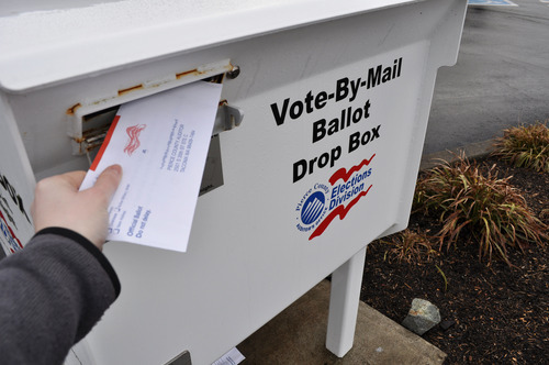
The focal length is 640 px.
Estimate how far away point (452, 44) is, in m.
1.373
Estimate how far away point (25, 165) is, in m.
0.885
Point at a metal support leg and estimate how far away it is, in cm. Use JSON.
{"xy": [345, 303], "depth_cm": 170.3}
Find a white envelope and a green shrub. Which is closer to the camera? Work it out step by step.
White envelope: pixel (157, 165), depth ≈ 93.2 cm
Green shrub: pixel (478, 209), depth ≈ 237.8 cm
Comparison: 93.2 < 237.8
Closer to the camera: white envelope
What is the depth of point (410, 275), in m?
2.232
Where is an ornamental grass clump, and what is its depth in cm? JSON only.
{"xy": [410, 246], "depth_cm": 231.2}
